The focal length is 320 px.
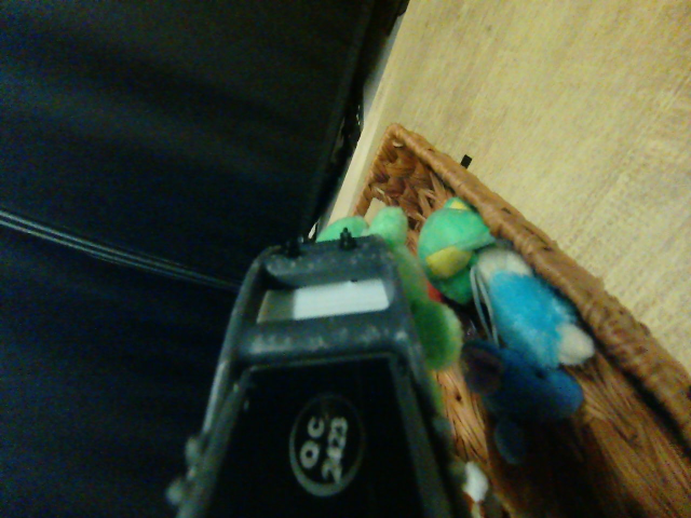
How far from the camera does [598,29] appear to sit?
0.192 meters

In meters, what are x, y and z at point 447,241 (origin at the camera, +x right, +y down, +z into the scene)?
(0.082, 0.005, 0.191)

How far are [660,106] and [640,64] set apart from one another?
3.1 cm

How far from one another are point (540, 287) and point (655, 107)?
4.21 inches

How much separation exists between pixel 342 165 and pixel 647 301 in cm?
66.6

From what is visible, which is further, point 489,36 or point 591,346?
point 489,36

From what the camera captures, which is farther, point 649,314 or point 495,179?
point 495,179

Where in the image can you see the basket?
[615, 319]

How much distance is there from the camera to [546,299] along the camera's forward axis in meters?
0.154

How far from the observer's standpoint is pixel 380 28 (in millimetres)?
671

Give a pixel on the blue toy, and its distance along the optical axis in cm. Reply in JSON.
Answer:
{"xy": [528, 324], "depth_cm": 15.8}

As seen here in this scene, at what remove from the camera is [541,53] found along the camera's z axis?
240 mm

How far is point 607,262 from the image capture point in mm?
162

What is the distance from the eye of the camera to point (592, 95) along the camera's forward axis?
0.190m

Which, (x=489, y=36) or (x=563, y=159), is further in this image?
(x=489, y=36)

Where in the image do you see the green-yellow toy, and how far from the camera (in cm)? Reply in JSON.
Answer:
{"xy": [452, 244], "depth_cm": 18.8}

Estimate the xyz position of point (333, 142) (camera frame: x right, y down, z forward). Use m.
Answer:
(0.055, -0.207, 0.752)

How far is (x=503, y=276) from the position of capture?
173mm

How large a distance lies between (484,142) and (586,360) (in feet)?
0.678

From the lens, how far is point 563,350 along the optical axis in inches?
5.64
